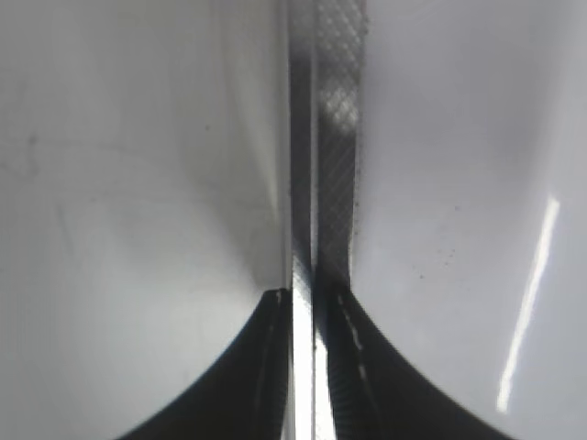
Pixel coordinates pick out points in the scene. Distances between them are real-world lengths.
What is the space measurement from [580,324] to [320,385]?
0.277ft

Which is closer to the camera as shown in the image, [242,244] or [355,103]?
[355,103]

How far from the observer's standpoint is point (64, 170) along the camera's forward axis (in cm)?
11.3

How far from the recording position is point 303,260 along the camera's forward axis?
0.385ft

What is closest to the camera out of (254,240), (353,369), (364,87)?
(353,369)

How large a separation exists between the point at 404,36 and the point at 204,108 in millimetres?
49

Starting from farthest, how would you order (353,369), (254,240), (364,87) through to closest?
(254,240)
(364,87)
(353,369)

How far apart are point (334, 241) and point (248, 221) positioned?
0.078ft

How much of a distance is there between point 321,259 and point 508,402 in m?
0.09

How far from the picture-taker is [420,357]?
0.464 feet

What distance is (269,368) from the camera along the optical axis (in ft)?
0.27

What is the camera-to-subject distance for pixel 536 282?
131 mm

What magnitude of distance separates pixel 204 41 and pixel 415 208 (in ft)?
0.22

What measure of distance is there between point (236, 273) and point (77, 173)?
4.9cm

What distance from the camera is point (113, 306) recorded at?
0.13 m

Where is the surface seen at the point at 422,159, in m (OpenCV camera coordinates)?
(0.033, -0.012, 0.115)

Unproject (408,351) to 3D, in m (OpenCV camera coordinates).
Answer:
(0.035, 0.045, 0.140)

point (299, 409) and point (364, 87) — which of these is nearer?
point (364, 87)

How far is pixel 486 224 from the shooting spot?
0.398 ft

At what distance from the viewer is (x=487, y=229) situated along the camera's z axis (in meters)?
0.12

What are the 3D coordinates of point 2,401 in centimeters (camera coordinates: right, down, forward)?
(-9.1, 6.2, 14.2)

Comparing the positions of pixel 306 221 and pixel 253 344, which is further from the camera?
pixel 306 221

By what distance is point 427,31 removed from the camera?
9.9cm
